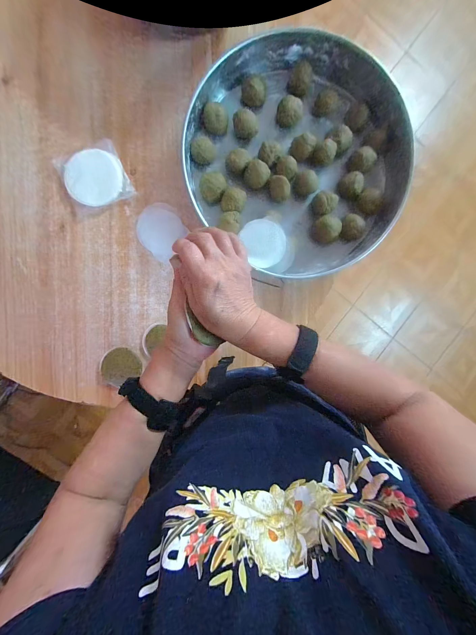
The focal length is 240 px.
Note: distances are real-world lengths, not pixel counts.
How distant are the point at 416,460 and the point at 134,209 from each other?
0.583m

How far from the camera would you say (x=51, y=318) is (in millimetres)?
501

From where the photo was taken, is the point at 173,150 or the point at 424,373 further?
the point at 424,373

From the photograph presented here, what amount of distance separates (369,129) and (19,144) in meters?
0.708

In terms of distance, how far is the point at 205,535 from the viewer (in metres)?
0.151

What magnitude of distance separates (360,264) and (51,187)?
1.534 m

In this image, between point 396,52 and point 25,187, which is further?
point 396,52

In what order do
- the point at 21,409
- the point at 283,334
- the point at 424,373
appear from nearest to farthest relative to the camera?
the point at 283,334, the point at 21,409, the point at 424,373

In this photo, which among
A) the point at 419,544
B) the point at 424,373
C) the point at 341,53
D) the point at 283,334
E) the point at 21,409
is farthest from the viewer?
the point at 424,373

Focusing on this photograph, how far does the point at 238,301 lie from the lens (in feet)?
0.853

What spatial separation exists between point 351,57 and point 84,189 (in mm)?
572

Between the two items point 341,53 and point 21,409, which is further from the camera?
point 21,409

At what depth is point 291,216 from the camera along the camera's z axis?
521 millimetres

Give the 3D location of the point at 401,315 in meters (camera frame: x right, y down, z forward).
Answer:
(0.974, -0.009, 1.419)

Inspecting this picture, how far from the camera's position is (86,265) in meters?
0.497

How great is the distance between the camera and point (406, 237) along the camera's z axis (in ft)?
4.476

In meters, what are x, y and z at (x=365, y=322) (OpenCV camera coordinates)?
(0.744, 0.030, 1.390)

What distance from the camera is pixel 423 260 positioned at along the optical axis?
1384mm

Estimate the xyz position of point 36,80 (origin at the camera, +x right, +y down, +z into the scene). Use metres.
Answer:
(-0.394, -0.462, 0.466)

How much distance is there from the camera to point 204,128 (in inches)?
18.76

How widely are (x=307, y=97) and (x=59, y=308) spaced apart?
67.0 cm

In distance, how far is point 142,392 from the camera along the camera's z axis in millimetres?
277

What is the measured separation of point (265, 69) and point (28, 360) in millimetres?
764
